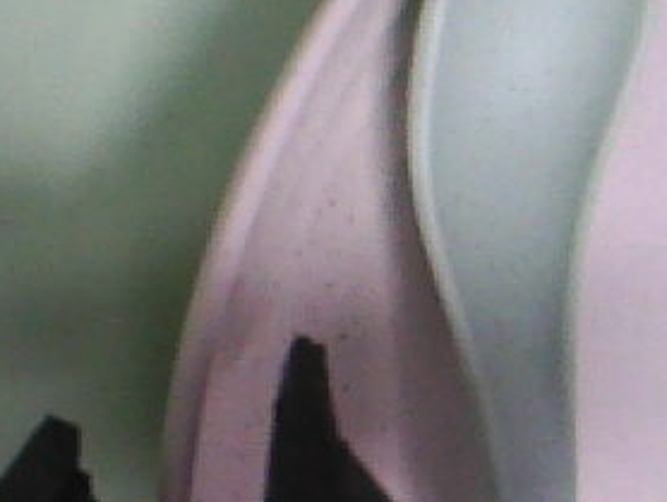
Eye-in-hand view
Distance of point [44, 378] from the lens (centimetres)? ~13.9 cm
Distance of point [176, 169] from the lens (centimetres)? ~14.5 cm
Distance of point [464, 443] from the lens (centimetres)? ~16.3 cm
Distance of point [13, 46] from the lens (centimetres)? ~13.4 cm
Distance of point [200, 106] from the lens (centimetres)? ~14.6 cm
